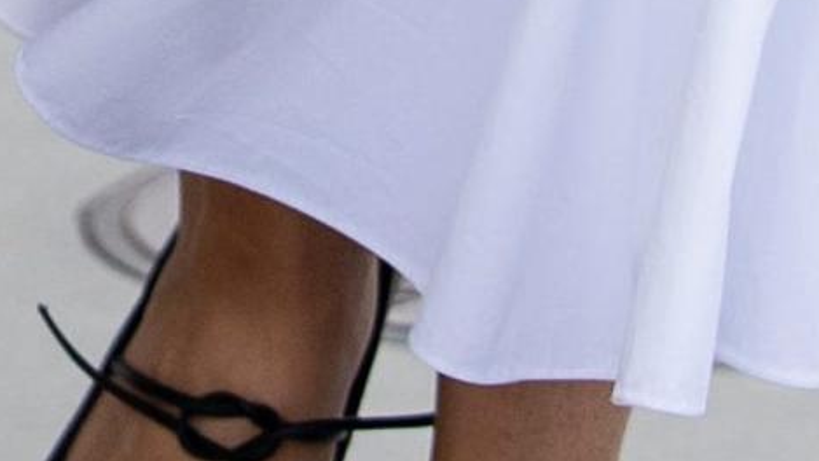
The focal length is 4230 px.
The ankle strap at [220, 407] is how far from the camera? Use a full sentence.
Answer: Seen from the camera, the ankle strap at [220, 407] lies at a depth of 1.28m.
